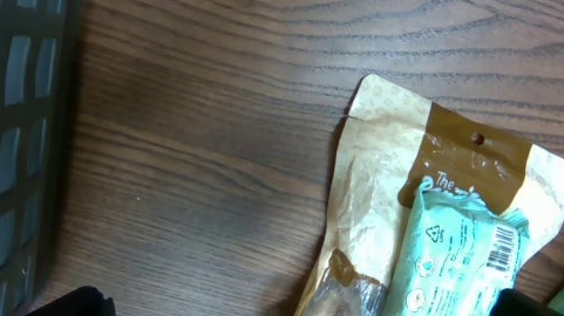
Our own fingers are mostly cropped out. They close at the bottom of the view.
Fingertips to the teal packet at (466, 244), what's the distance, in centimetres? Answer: It's 14.6 cm.
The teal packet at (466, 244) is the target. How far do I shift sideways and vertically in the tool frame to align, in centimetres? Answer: The gripper should go 9.6 cm right and 5.2 cm down.
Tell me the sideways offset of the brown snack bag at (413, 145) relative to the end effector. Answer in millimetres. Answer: From here, 70 mm right.
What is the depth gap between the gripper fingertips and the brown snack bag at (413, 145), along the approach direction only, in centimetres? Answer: 12.9 cm or so.
